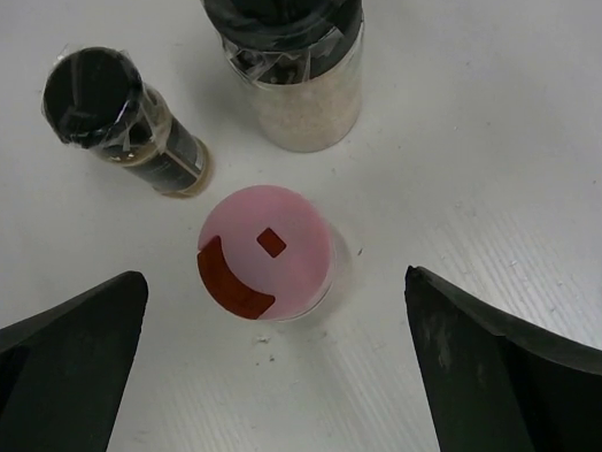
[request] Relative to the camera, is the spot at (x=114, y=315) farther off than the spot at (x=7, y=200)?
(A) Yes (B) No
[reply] (B) No
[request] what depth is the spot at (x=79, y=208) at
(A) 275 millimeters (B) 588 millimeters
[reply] (A) 275 millimeters
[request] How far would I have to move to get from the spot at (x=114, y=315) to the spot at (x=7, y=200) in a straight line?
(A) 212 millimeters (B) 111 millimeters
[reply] (A) 212 millimeters
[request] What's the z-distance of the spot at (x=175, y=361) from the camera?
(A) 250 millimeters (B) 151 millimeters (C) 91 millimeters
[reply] (A) 250 millimeters
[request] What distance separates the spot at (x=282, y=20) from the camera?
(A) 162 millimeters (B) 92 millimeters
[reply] (A) 162 millimeters
